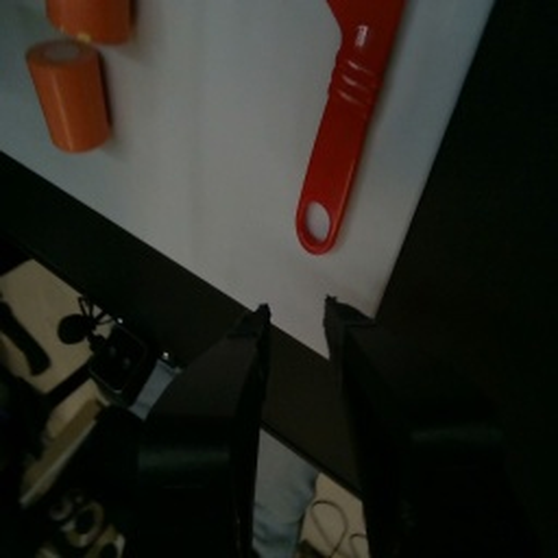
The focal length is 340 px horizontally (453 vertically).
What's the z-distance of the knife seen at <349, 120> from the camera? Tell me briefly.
Approximately 15.1cm.

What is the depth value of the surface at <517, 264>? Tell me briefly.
Close to 15.1cm.

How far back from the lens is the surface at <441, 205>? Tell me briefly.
About 15.4cm.

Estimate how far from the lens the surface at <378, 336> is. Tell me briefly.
Roughly 10.3cm.

